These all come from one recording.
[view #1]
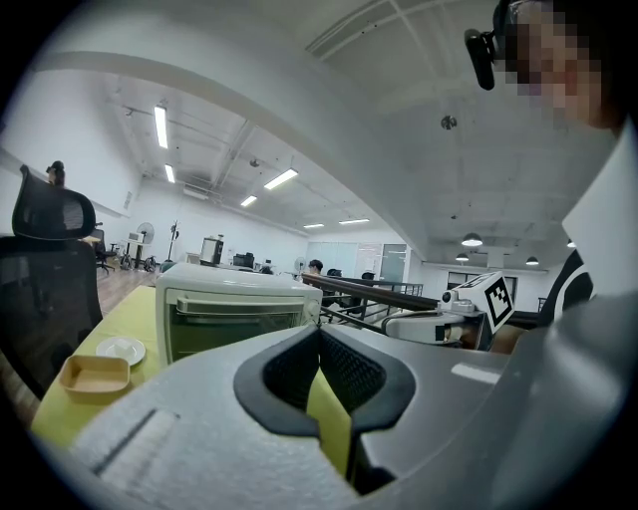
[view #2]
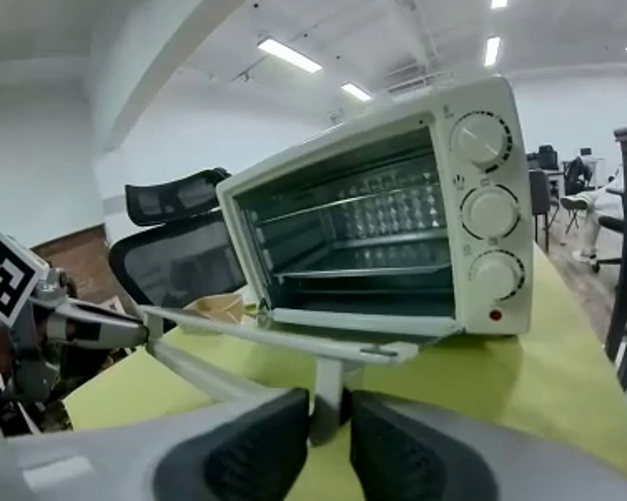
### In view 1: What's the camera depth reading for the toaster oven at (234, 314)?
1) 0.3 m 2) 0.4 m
1

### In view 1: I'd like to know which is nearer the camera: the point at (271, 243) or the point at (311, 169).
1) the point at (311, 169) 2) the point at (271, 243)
1

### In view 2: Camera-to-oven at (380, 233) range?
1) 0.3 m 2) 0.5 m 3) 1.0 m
2

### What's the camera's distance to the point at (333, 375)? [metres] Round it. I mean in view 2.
0.1 m.

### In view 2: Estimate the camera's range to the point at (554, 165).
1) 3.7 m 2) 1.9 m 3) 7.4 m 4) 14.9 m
1

